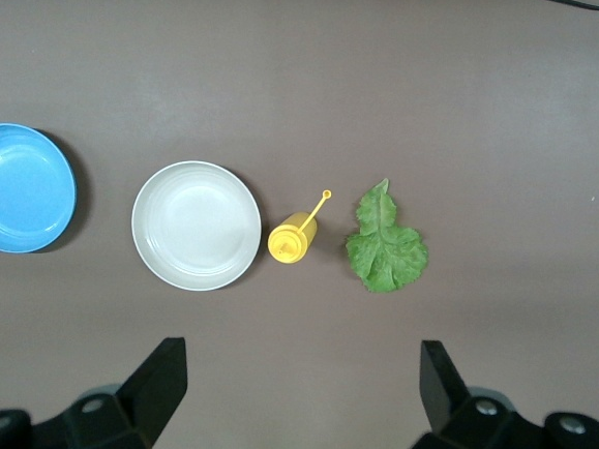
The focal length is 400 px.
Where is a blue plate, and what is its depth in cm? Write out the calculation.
Position in the image: (37, 184)
Edges: (37, 131), (37, 248)
Size in pixels = 248 - 131 = 117 px
True size ≈ 18.1 cm
Depth = focal length × true size / size in pixels = 400 × 18.1 / 117 = 61.9 cm
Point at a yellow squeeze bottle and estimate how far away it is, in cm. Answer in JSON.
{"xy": [291, 239], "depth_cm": 46.6}
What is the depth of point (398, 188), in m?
0.608
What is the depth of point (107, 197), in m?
0.627
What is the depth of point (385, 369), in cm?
63.8
